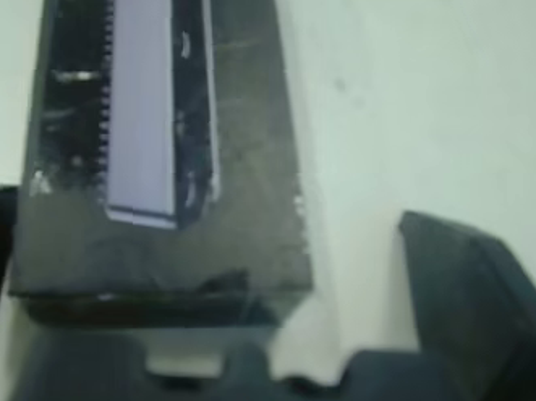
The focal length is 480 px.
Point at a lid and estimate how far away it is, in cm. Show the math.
Location: (156, 105)
Opposite edges: (32, 104), (290, 108)
Span in pixels = sqrt((290 - 32)^2 + (108 - 104)^2) = 258 px
True span ≈ 5.5 cm
Depth = focal length * true span / span in pixels = 480 * 5.5 / 258 = 10.2 cm
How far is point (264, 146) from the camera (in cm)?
10.0
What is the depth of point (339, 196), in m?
0.120
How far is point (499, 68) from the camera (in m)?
0.137
